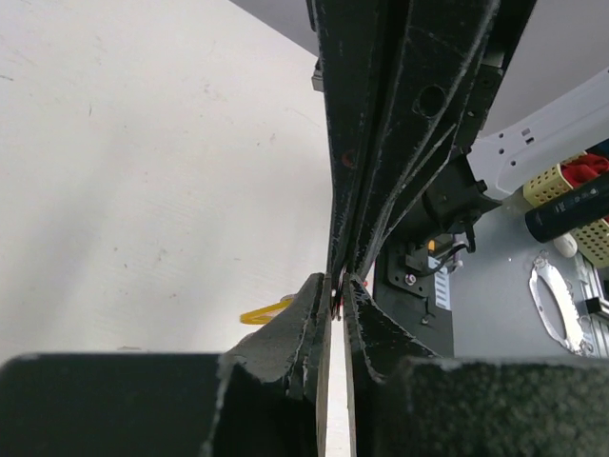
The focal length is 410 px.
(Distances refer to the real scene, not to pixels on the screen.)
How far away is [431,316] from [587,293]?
0.469 meters

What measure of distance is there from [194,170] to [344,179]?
32.8 centimetres

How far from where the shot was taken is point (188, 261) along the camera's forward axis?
39.6cm

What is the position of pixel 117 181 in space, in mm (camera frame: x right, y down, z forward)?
(-171, -43, 396)

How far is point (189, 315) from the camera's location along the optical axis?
1.226ft

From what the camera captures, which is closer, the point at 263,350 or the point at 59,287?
the point at 263,350

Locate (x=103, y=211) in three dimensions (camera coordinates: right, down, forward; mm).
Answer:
(-175, -15, 378)

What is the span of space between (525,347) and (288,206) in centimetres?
42.6

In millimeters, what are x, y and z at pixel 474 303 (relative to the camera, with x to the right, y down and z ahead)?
(248, 109, 581)

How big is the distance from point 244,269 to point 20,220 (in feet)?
0.612

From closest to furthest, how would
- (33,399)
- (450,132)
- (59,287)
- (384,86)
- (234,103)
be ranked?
(33,399), (384,86), (450,132), (59,287), (234,103)

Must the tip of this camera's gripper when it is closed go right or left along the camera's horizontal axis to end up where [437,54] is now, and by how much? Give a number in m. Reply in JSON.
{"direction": "right", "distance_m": 0.026}

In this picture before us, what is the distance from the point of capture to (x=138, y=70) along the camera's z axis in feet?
1.520

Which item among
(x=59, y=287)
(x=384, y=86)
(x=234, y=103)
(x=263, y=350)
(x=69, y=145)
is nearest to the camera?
(x=263, y=350)

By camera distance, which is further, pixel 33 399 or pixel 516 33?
pixel 516 33

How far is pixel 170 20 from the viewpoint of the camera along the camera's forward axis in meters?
0.521

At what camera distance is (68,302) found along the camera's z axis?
0.333m

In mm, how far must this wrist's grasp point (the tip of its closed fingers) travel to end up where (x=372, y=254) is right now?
22

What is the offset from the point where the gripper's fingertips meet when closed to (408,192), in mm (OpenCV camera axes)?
(32, -35, 24)

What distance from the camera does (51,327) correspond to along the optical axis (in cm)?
32.1

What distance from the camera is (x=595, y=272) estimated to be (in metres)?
0.828

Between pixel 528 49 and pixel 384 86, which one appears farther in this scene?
pixel 528 49

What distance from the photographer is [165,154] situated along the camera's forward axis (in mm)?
434

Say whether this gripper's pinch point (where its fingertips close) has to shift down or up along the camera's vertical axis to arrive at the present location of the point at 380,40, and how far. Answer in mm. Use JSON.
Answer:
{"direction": "up", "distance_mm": 75}

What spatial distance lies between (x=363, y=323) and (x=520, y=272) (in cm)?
68.6

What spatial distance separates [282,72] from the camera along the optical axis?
1.914 feet

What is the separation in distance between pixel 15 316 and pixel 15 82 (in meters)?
0.216
